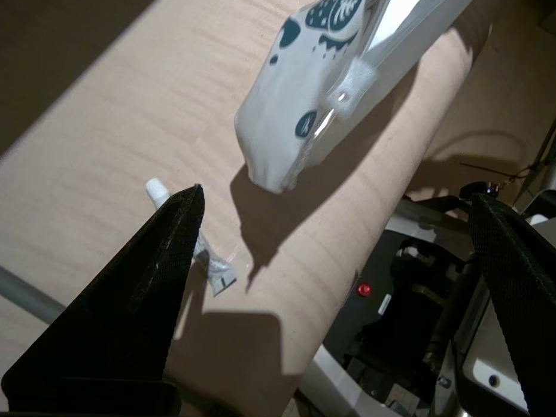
**Question:** How far is the spot at pixel (161, 32) from me, looking through this camera?
**Answer:** 25.7 centimeters

**Question:** Camera-to-spot at pixel (355, 357) range?
**Answer:** 73.0 centimeters

**Question:** What distance separates the spot at pixel (21, 97) from the camera?
**Answer:** 23.4 centimeters

**Question:** Camera distance of the spot at pixel (325, 210)?
**Answer:** 24.0 centimeters

**Question:** Say whether the spot at pixel (456, 45) sits closer to the lens than the spot at pixel (464, 375) does. Answer yes or no.
**Answer:** Yes

**Question:** Tell me the distance from the viewpoint to the spot at pixel (368, 213).
**Answer:** 24.7 centimeters

**Question:** Give the 3D distance separating the spot at pixel (161, 32) and the spot at pixel (325, 210).
**Answer:** 15.6 centimeters

